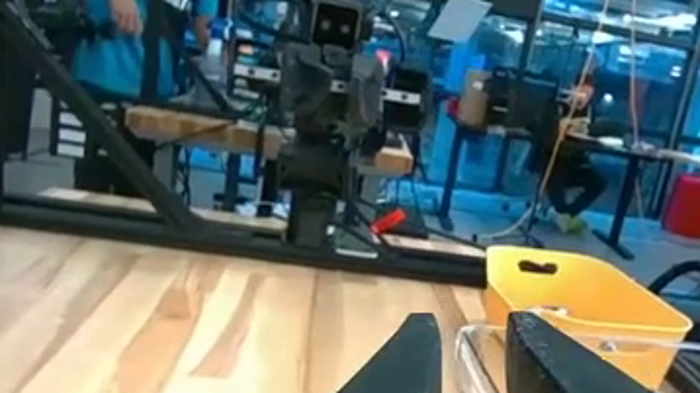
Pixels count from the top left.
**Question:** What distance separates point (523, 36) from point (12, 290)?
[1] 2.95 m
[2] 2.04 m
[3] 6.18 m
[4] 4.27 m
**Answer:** 4

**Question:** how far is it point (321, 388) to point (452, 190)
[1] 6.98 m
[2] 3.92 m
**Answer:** 2

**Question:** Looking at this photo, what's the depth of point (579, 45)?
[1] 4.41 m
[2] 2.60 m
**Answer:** 1

